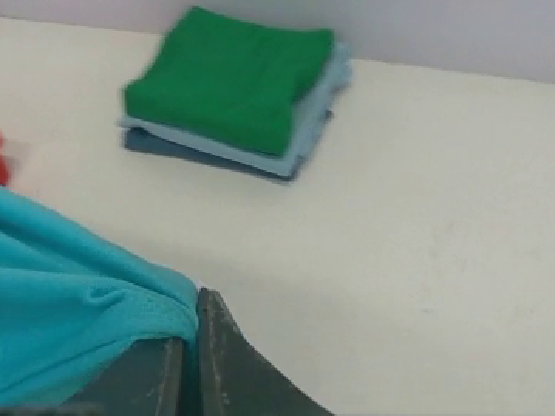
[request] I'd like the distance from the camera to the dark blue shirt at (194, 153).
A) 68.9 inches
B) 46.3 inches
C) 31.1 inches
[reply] C
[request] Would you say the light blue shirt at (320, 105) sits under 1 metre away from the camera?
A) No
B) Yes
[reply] B
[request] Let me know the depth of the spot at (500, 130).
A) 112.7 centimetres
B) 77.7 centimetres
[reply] B
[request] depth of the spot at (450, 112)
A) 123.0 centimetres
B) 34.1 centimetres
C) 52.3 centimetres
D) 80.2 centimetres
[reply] D
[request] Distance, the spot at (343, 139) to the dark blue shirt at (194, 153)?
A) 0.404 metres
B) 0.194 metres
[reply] B
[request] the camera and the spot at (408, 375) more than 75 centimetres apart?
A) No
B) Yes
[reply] A
